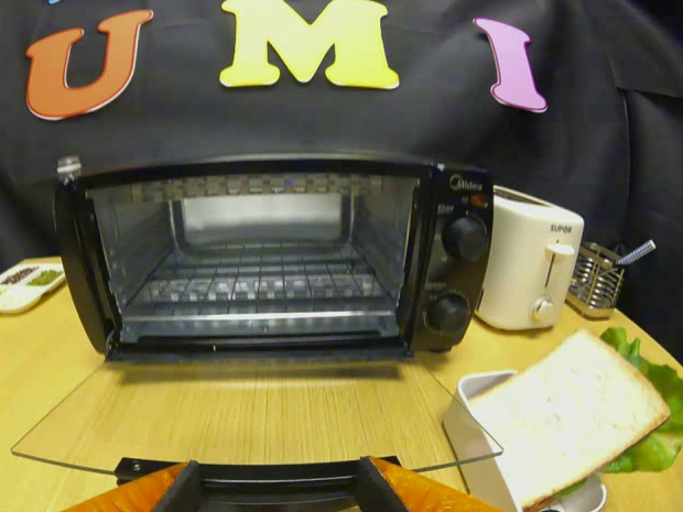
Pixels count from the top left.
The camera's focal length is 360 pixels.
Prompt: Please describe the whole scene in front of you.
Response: A black toaster oven with its glass door open stands on a light wooden table, with a white toaster and a metal holder to its right. A slice of bread and some green leaves rest in a white container at the lower right, and a small divided dish sits at the far left. Behind everything is a black backdrop decorated with colorful letters.

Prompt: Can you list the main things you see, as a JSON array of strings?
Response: ["toaster oven", "white toaster", "slice of bread", "green leafy lettuce", "white container", "divided dish", "metal utensil holder", "wooden table", "black backdrop", "colorful letters", "gripper fingers"]

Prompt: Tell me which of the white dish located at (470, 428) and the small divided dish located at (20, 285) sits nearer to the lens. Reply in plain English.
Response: Between the white dish located at (470, 428) and the small divided dish located at (20, 285), the one more in the foreground is the white dish.

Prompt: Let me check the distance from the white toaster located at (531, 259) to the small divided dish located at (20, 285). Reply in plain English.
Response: A string stretched from the white toaster located at (531, 259) to the small divided dish located at (20, 285) would measure 66.0 cm.

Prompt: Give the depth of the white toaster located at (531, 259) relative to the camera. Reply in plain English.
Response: The camera sees the white toaster located at (531, 259) at a depth of 31.8 cm.

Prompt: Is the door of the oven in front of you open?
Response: Yes, the oven's glass door is folded down open.

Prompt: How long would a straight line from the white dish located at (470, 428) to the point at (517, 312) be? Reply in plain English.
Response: The 3D distance between the white dish located at (470, 428) and the point at (517, 312) comes to 19.9 cm.

